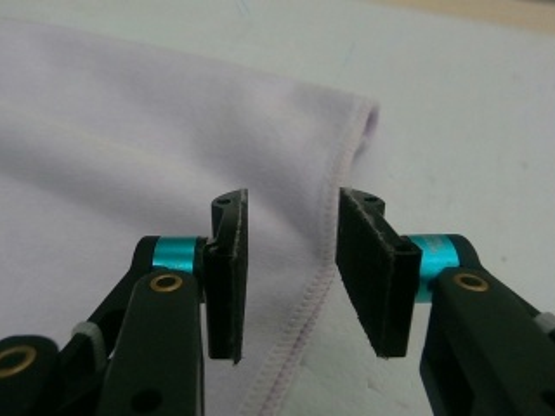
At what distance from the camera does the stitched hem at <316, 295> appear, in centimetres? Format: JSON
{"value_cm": 14.9}
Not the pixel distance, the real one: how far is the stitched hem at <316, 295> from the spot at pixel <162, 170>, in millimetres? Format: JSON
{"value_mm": 94}
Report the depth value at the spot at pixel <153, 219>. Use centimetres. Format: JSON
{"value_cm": 16.7}
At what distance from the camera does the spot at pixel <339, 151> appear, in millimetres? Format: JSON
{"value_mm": 176}
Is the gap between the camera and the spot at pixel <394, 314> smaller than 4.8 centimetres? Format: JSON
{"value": false}
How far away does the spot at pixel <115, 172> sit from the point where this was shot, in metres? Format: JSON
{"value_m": 0.180}
